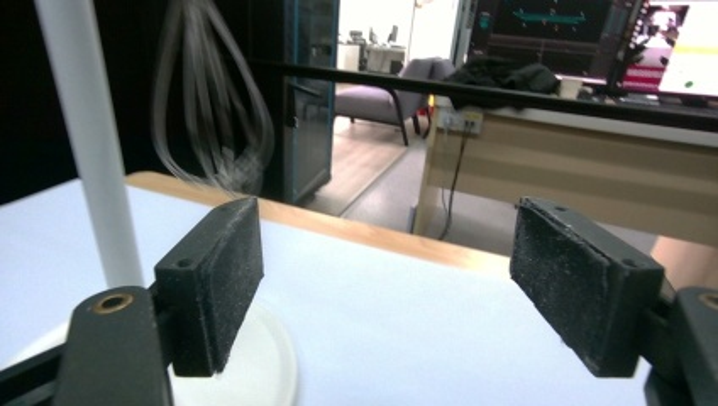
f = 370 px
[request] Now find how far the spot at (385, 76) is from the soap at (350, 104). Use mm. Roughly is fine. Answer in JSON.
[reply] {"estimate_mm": null}
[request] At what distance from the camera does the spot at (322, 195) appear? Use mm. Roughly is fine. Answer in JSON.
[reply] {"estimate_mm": 2246}
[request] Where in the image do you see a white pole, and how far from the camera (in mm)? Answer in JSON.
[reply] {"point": [88, 144], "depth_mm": 175}
